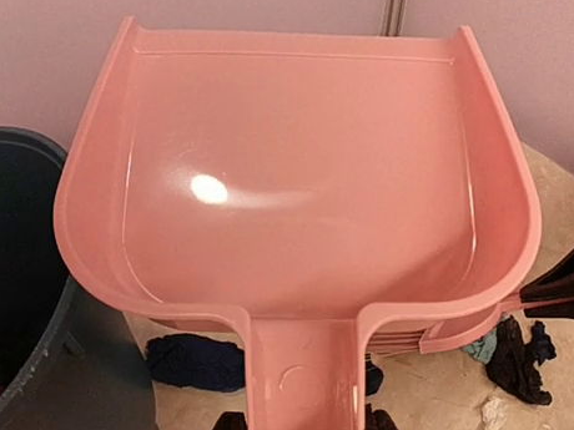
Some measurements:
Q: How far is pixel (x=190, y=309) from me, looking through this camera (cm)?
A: 9.0
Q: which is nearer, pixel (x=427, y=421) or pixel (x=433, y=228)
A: pixel (x=433, y=228)
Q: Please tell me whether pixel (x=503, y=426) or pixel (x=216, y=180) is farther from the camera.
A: pixel (x=216, y=180)
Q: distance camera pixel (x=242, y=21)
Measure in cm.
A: 63.9
